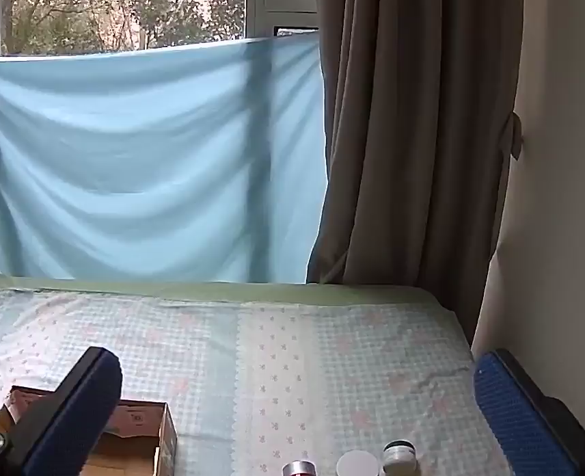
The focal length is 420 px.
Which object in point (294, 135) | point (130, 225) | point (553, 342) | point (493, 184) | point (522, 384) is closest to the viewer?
point (522, 384)

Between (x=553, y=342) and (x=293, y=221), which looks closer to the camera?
(x=553, y=342)

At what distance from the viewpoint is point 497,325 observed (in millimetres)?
1004

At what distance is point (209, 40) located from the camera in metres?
1.05

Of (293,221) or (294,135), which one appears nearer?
(294,135)

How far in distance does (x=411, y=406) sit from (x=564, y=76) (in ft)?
2.45

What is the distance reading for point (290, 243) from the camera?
1.29 metres

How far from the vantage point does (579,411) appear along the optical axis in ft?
2.06

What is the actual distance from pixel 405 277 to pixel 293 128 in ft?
1.68

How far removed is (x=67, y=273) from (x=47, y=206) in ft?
0.83

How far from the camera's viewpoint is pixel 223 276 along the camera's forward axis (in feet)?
4.39

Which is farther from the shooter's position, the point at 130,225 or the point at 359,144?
the point at 130,225

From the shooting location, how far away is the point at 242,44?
1.03m

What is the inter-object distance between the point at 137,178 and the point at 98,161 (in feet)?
0.45

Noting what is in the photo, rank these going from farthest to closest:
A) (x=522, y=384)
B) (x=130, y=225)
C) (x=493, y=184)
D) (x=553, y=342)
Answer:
1. (x=130, y=225)
2. (x=493, y=184)
3. (x=553, y=342)
4. (x=522, y=384)

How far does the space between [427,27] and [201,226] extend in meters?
0.84

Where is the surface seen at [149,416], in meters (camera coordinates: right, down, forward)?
(-0.240, 0.299, 0.631)

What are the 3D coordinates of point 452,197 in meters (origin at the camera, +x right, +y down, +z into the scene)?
(0.412, -0.102, 1.021)

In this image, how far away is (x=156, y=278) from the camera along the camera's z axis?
1325 mm

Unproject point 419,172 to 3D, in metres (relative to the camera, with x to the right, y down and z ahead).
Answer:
(0.306, -0.157, 0.972)

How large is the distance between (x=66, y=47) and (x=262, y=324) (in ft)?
3.20

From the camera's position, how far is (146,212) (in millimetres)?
1224

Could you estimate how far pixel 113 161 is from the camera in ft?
3.77
